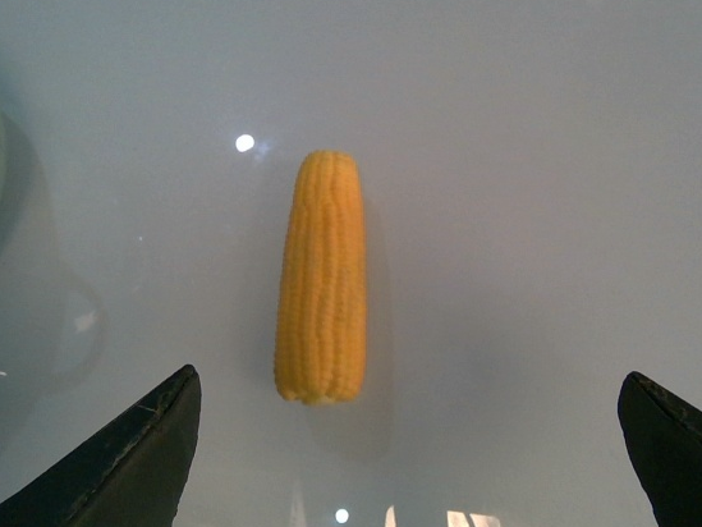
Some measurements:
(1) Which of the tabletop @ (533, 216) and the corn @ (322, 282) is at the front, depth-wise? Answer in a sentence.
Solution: Of the tabletop @ (533, 216) and the corn @ (322, 282), nearest the camera position is the corn.
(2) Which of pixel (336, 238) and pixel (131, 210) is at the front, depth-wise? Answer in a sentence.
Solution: Of pixel (336, 238) and pixel (131, 210), nearest the camera position is pixel (336, 238).
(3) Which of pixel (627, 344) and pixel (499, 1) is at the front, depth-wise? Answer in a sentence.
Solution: Of pixel (627, 344) and pixel (499, 1), nearest the camera position is pixel (627, 344).
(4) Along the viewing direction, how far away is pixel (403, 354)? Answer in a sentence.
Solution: The depth of pixel (403, 354) is 310 millimetres.
